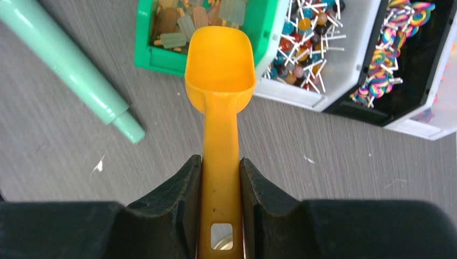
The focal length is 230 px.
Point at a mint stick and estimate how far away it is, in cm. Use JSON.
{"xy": [70, 65], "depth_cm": 22.2}
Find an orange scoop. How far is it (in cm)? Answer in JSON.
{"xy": [220, 59], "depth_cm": 20.5}
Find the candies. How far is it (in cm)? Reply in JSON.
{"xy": [182, 24], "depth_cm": 25.1}
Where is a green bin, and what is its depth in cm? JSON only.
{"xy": [161, 63], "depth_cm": 24.2}
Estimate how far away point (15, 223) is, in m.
0.032
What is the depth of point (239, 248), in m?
0.107
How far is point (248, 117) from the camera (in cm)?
31.8
